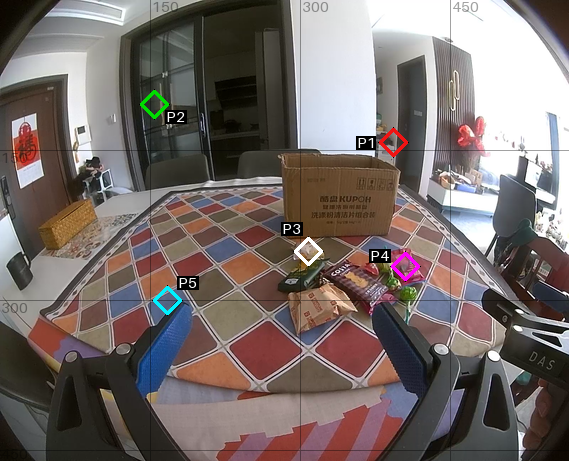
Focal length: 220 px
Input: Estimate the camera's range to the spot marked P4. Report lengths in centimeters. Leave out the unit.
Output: 31.6
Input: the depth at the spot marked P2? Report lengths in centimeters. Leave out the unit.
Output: 141.8
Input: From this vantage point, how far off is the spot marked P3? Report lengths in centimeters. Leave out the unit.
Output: 36.4
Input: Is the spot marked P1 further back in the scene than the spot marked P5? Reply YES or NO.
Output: YES
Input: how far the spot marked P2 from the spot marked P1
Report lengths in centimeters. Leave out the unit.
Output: 355.4
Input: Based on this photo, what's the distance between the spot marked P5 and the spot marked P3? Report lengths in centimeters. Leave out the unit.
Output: 24.8
